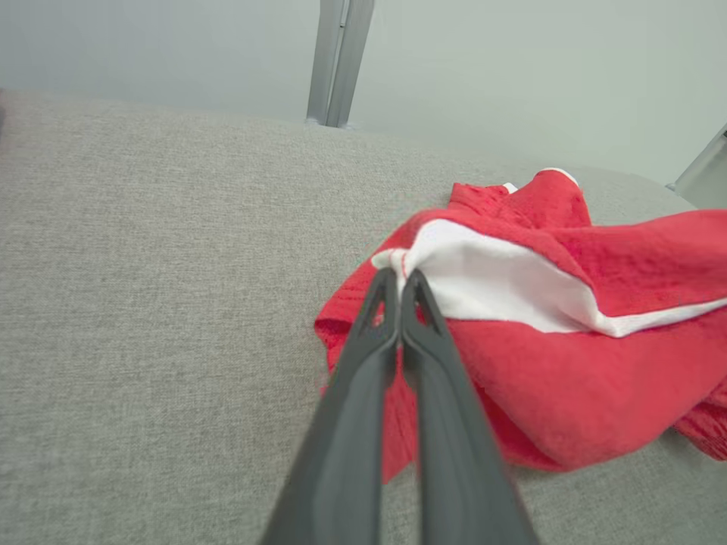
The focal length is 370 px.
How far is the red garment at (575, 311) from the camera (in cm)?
16.5
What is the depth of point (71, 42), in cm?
48.6
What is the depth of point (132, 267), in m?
0.180
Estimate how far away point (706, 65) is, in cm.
77.6
